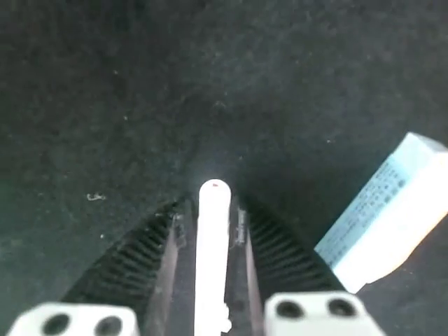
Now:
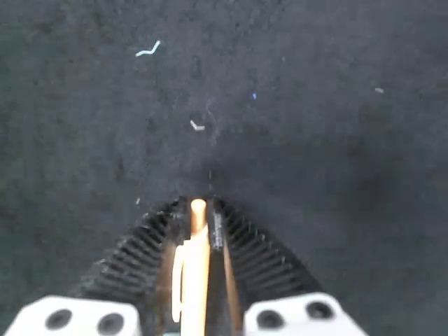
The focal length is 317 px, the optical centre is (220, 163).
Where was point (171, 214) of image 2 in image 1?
on the gripper
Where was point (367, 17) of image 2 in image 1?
out of view
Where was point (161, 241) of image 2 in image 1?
on the gripper
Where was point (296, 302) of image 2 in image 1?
on the gripper
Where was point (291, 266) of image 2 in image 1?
on the gripper
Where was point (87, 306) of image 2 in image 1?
on the gripper
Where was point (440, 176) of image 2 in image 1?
out of view
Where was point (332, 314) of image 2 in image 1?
on the gripper
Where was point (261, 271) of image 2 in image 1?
on the gripper
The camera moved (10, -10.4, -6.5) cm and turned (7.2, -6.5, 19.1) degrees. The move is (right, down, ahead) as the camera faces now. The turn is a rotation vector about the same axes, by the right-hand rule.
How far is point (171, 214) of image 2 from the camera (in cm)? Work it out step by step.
Match in image 1: it moves with the camera, so can't triangulate
Depth ≈ 11.7 cm
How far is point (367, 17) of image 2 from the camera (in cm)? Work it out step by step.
Match in image 1: out of view, so can't triangulate
Depth ≈ 11.4 cm
